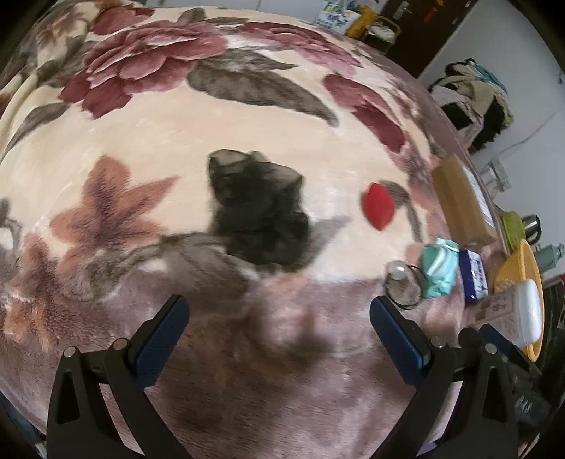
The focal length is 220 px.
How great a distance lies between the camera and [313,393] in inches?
6.48

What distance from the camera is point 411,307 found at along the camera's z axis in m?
0.22

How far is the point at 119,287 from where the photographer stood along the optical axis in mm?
149

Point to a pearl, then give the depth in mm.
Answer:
(397, 270), 219 mm

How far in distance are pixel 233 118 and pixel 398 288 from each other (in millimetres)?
306

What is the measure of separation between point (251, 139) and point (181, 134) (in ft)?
0.31

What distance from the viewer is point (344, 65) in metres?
0.44

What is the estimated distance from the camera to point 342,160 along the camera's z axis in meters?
0.27

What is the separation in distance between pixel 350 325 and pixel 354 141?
249mm

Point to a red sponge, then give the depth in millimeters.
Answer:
(378, 208), 239 millimeters

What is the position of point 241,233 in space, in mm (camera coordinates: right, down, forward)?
(-28, -2, 147)

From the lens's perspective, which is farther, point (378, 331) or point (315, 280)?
point (315, 280)

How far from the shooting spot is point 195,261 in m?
0.17

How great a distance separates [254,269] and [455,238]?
34.8cm

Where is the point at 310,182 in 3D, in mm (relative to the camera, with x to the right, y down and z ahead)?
(31, -61, 238)

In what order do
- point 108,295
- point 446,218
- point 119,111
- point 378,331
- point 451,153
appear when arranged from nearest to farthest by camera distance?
point 378,331
point 108,295
point 119,111
point 446,218
point 451,153

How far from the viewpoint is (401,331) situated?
76 mm

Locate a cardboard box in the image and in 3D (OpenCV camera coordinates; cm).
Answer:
(463, 205), at (32.0, -5.5, 28.5)

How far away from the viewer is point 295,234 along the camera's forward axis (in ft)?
0.53

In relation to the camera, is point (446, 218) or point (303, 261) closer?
point (303, 261)

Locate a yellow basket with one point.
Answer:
[521,262]

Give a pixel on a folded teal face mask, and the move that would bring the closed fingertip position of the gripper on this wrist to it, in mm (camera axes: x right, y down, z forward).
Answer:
[440,267], offset (179, 0, 67)

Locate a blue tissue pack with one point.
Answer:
(475,275)
